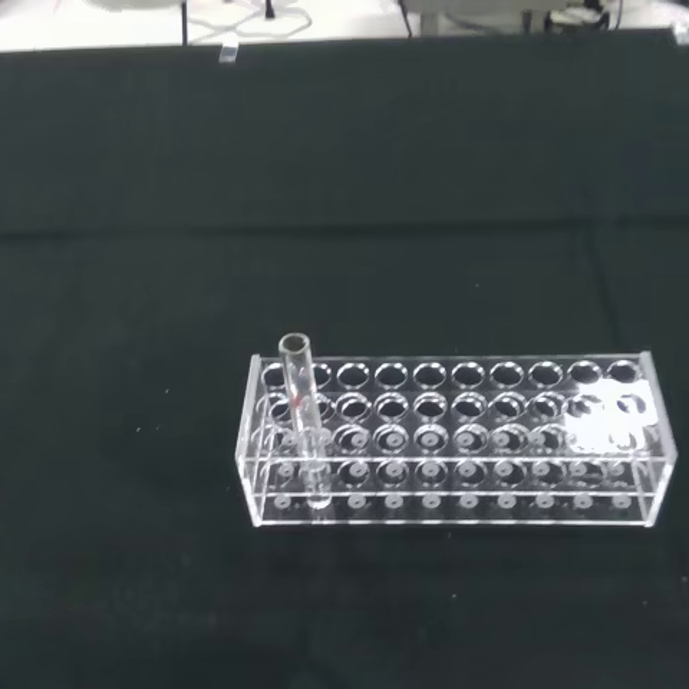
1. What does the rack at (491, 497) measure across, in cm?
10.3 centimetres
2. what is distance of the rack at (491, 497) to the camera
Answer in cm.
Approximately 55.7 centimetres.
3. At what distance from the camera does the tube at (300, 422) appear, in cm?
Roughly 49.2 centimetres.
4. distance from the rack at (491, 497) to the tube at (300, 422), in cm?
I get 14.3 centimetres.
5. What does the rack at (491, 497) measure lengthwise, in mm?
I'd guess 247 millimetres.
